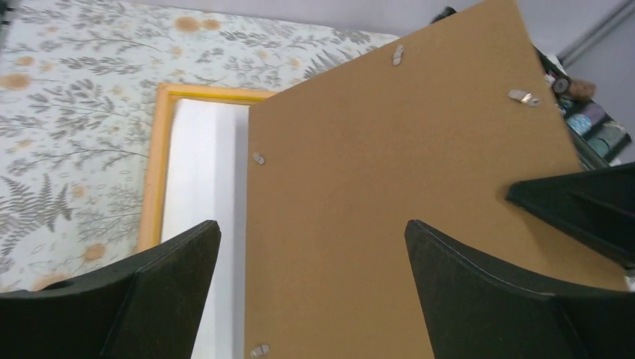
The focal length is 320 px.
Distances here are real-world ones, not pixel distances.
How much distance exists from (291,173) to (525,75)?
223mm

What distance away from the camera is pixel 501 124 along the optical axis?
0.25 m

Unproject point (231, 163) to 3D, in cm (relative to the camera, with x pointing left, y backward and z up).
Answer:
(12.3, -45.1, 2.8)

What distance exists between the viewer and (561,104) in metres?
0.62

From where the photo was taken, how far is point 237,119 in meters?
0.48

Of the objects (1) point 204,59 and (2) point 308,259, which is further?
(1) point 204,59

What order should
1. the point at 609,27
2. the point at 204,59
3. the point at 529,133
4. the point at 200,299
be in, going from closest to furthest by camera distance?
the point at 200,299, the point at 529,133, the point at 204,59, the point at 609,27

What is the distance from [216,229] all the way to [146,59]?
1.540 feet

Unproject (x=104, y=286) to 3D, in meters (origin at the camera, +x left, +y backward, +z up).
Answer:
(0.047, -0.070, -0.023)

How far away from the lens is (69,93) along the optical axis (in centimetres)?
43.9

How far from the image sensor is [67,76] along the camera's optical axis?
0.45 m

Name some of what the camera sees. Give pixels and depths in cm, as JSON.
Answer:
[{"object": "thin brown rectangular backing board", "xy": [389, 188], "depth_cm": 28.2}, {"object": "floral table cover", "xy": [75, 112], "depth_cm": 43.0}]

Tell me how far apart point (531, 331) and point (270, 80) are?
1.741ft

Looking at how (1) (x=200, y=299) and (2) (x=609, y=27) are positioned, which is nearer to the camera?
(1) (x=200, y=299)

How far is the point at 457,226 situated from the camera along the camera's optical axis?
0.804 feet

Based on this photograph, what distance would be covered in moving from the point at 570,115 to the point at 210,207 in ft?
2.17

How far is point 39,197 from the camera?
1.222 feet

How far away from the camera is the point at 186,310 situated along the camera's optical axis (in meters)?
0.11
